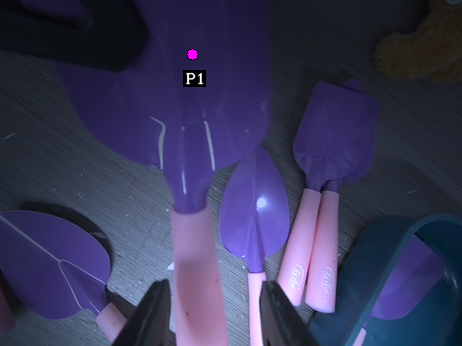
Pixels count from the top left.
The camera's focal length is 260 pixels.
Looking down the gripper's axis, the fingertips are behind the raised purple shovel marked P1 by 2.3 centimetres.
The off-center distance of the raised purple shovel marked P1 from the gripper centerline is 1.0 centimetres to the left.
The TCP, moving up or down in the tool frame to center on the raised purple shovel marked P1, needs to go 7.6 centimetres up.
